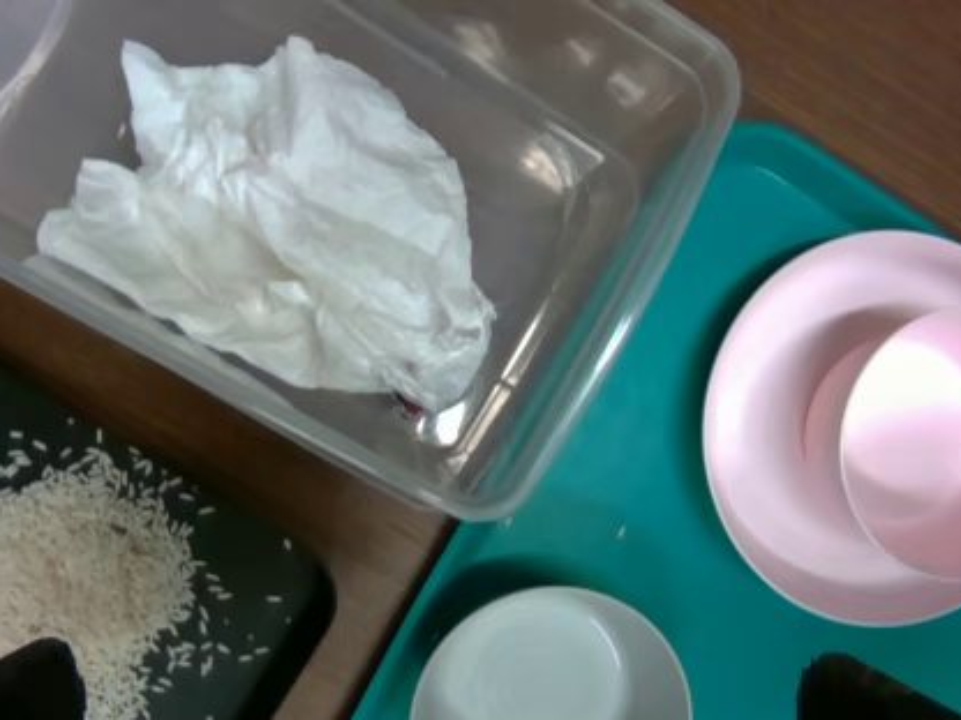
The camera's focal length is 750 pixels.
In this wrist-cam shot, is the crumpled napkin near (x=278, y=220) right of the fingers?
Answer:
no
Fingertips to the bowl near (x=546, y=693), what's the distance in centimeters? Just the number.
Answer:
28.3
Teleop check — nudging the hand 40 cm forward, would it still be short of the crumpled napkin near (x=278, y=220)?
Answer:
no
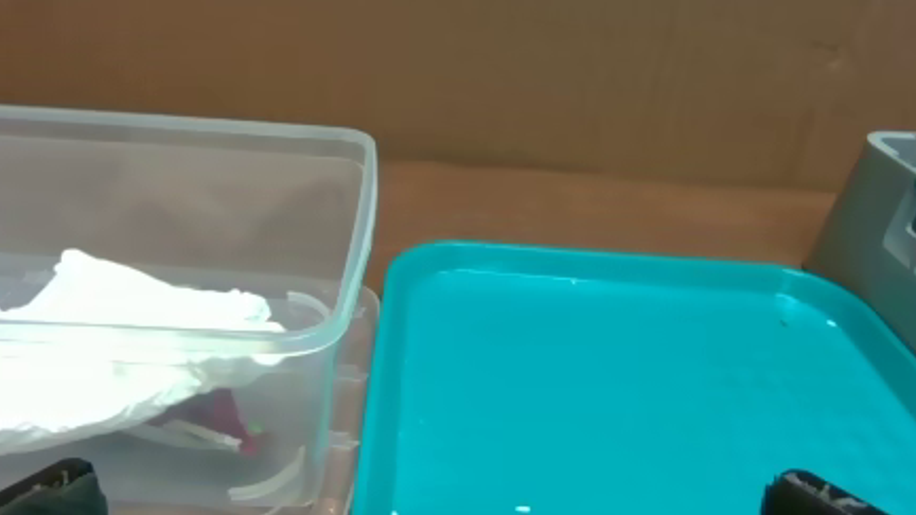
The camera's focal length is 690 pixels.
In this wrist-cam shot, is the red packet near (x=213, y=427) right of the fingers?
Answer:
no
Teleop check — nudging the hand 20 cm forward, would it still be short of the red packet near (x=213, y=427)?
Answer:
no
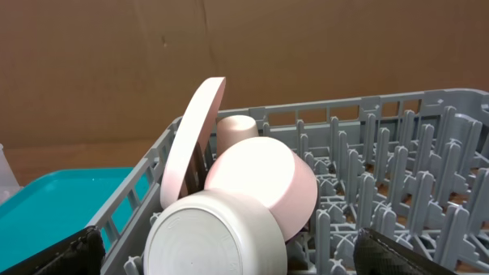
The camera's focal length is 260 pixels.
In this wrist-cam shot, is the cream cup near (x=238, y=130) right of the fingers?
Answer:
yes
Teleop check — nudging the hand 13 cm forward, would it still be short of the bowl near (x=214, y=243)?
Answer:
no
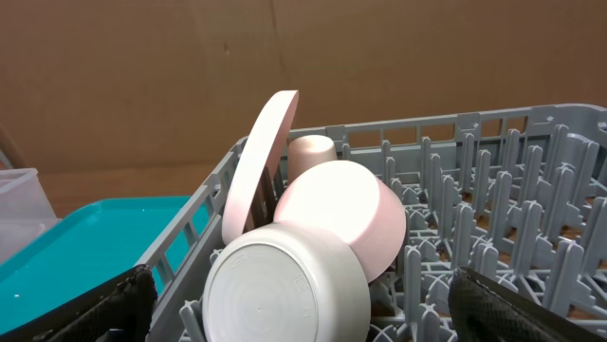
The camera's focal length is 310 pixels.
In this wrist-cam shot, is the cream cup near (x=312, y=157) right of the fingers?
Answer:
yes
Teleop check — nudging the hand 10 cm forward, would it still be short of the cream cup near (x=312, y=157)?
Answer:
yes
